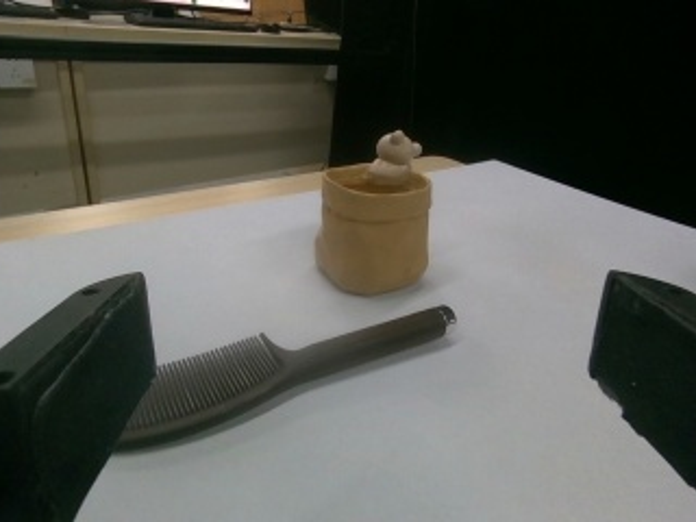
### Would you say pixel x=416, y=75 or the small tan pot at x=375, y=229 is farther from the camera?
Pixel x=416, y=75.

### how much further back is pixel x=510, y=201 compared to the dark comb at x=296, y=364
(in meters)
Roughly 0.308 m.

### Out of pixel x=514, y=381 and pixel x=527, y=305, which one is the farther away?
Pixel x=527, y=305.

